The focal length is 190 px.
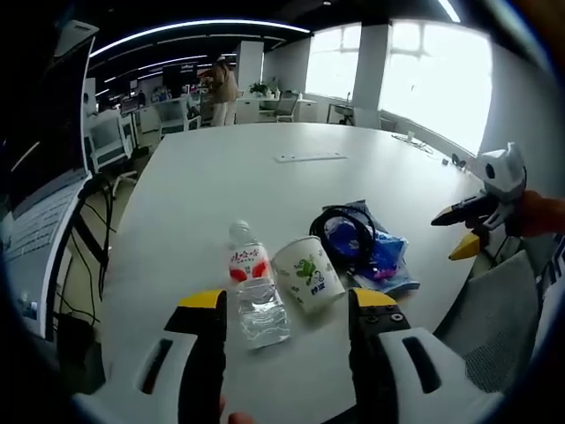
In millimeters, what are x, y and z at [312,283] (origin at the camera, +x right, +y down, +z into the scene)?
(27, 79, 190)

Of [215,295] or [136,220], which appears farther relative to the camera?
[136,220]

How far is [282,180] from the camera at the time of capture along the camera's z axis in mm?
469

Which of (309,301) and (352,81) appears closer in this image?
(309,301)

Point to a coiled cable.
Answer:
[342, 231]

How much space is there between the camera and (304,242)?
224mm

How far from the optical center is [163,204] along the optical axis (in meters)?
0.351

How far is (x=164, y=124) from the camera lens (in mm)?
1981

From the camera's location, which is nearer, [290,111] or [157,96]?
[290,111]

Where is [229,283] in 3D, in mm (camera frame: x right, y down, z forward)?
(-80, 99, 232)

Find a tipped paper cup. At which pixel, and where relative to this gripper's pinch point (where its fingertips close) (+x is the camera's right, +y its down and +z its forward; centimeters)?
[309,274], offset (2.6, 2.0, 7.2)

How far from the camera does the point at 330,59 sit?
302.7 centimetres

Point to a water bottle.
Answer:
(252, 287)

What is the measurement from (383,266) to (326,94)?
4.297m

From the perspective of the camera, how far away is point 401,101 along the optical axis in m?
2.099

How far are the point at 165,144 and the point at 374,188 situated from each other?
2.895 ft

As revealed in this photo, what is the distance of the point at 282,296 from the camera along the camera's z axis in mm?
226

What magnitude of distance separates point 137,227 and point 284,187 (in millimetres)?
348

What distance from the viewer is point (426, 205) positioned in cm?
45.7

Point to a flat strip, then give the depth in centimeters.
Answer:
[310,157], 61.7 centimeters

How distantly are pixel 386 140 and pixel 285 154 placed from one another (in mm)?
928

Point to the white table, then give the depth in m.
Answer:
(265, 177), 0.477 m
